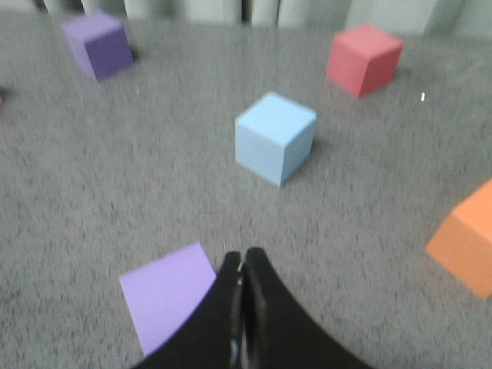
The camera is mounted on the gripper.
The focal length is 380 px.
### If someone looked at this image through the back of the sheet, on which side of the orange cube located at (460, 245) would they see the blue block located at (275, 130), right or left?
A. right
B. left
A.

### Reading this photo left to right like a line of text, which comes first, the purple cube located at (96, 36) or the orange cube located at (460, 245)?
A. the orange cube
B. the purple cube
B.

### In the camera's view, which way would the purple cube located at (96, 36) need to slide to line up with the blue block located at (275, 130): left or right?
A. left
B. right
B.

